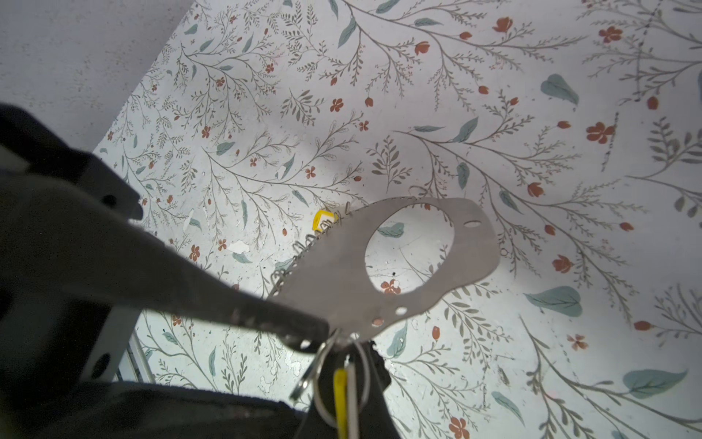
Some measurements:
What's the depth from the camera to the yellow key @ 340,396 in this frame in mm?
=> 66
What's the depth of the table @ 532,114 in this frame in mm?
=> 209
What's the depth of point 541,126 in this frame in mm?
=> 205
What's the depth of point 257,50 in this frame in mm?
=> 353
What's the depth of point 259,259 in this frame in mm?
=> 278
